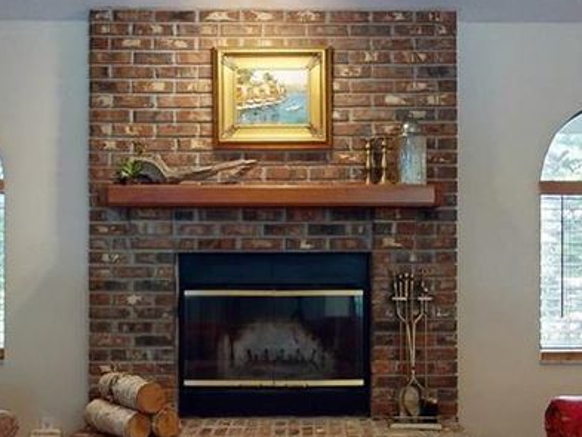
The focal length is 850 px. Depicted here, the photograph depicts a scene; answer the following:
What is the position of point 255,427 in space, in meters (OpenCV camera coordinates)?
(-0.17, 1.02, 4.08)

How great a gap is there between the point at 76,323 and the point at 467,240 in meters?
2.07

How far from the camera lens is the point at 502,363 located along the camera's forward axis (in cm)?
443

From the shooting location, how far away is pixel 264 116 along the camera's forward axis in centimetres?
436

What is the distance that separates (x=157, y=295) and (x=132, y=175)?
0.62m

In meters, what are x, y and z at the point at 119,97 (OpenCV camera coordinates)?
(-0.87, -0.61, 4.34)

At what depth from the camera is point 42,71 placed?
14.5 feet

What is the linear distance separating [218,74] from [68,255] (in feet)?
3.94

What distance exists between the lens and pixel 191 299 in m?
4.37

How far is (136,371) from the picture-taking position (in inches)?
168

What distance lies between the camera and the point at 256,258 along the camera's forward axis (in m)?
4.39

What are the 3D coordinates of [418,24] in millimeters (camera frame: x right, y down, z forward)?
(643, -976, 4395)

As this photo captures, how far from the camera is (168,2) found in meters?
4.31

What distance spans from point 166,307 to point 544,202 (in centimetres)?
208

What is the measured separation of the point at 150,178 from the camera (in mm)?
4176

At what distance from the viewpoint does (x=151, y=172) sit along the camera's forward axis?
164 inches

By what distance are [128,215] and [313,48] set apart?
1.26m

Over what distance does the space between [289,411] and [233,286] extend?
706mm
